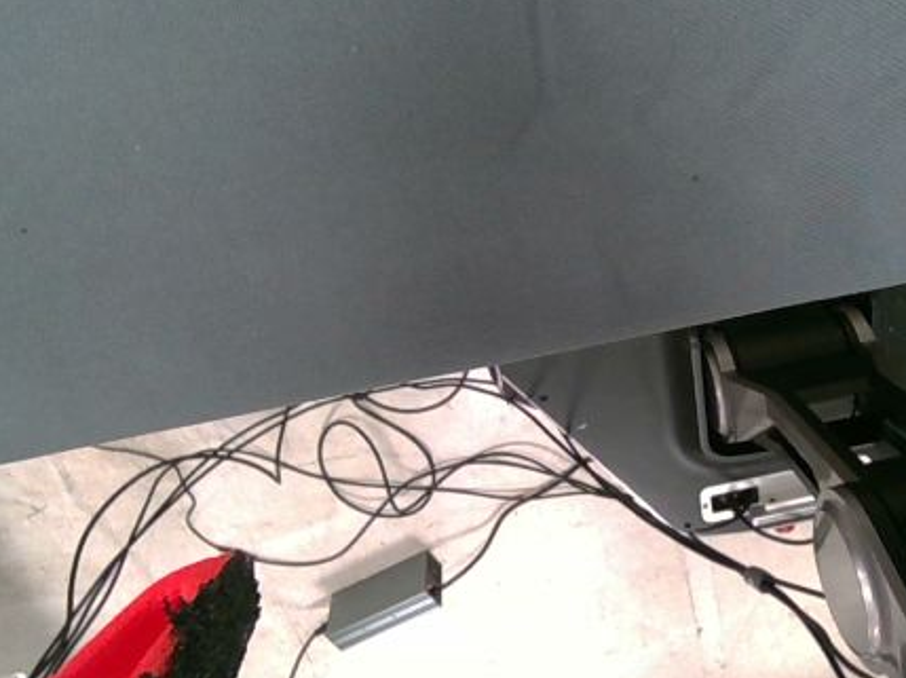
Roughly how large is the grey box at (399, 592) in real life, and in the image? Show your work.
True size ≈ 22.7 cm
Edges: (327, 625), (441, 574)
Size in the image = √((441 − 327)² + (625 − 574)²) = 125 px
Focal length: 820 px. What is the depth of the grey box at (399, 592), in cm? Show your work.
Distance = focal length × true size / size in the image = 820 × 22.7 / 125 = 148.9 cm
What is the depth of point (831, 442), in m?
0.653
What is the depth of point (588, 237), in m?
0.207
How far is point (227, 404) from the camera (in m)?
0.222
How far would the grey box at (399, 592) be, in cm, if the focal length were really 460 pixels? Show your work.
Distance = focal length × true size / size in the image = 460 × 22.7 / 125 = 83.5 cm
